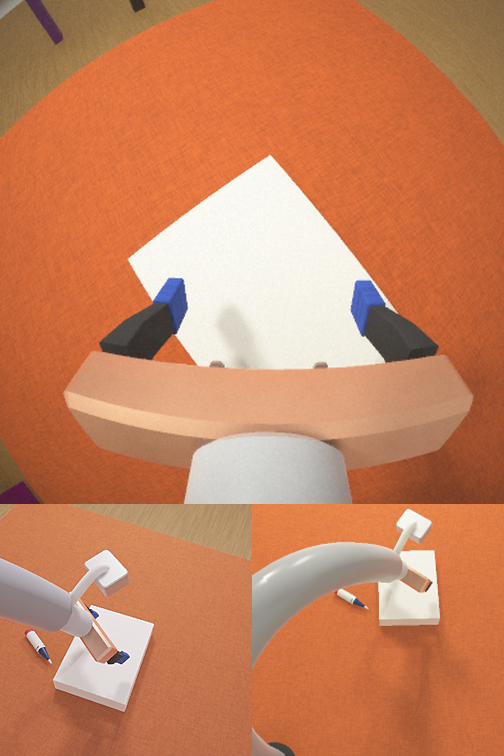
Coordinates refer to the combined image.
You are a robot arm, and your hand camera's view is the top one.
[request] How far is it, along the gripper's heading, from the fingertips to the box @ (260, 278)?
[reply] 3.8 centimetres
